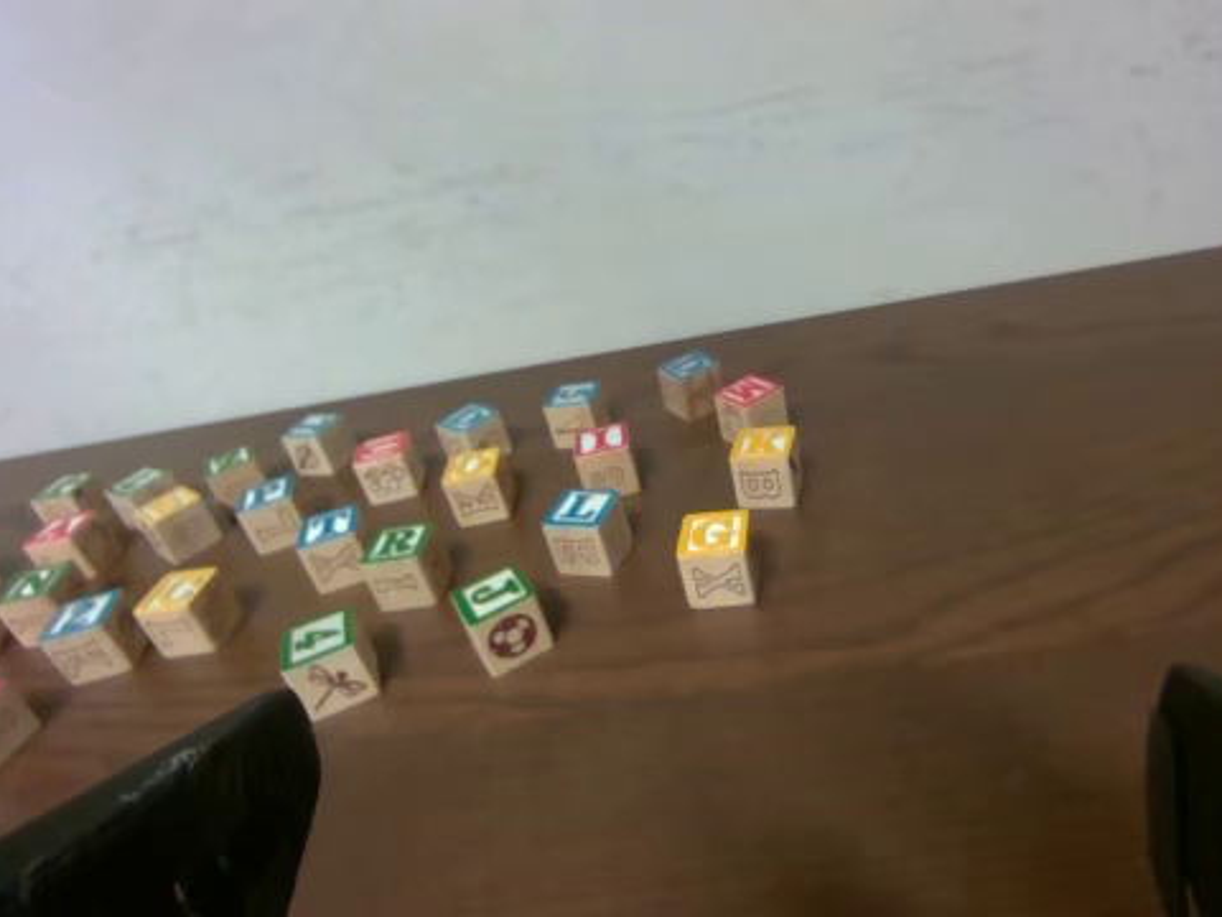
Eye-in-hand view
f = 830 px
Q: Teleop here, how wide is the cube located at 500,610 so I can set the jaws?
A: 3.0cm wide.
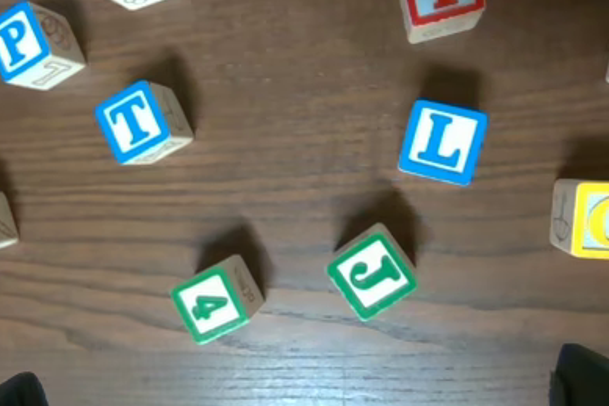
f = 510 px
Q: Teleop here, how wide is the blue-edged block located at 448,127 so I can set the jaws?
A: 3.1cm wide.
